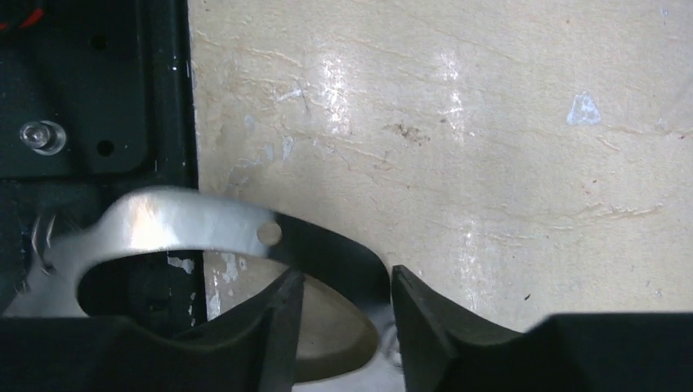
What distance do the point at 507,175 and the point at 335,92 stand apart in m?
0.088

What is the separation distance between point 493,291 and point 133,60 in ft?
0.595

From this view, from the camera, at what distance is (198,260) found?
149mm

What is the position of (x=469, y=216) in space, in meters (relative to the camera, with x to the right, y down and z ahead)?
(0.054, 0.008, 0.163)

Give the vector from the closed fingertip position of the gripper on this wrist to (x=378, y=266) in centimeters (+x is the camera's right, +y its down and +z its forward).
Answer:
(1.4, -0.7, 0.9)

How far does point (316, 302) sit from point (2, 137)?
0.447ft

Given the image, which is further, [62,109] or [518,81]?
[518,81]

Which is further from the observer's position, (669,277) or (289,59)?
(669,277)

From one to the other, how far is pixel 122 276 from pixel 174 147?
0.057 m

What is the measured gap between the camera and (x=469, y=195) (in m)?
0.163

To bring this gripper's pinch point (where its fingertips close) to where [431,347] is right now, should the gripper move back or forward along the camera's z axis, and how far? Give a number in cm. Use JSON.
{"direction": "back", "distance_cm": 8.0}

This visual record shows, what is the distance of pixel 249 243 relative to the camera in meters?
0.145

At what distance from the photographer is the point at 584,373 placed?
0.100 ft

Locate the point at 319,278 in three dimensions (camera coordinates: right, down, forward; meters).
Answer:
(-0.014, 0.033, 0.149)

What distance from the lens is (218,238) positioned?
0.470 feet

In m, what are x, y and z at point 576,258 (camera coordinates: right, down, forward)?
(0.107, 0.028, 0.169)

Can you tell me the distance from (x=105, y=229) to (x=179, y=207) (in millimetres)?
30

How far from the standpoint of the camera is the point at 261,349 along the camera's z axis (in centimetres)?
7.4

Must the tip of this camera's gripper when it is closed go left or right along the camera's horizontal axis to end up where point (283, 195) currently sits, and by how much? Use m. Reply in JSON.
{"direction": "left", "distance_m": 0.027}

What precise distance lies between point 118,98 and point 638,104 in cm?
23.5

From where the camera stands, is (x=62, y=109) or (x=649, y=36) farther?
(x=649, y=36)

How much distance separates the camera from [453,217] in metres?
0.162

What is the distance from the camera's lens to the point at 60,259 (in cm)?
13.8

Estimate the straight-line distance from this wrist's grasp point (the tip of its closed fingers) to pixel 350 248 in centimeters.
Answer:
1.6

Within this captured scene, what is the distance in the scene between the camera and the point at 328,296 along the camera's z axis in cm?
15.5
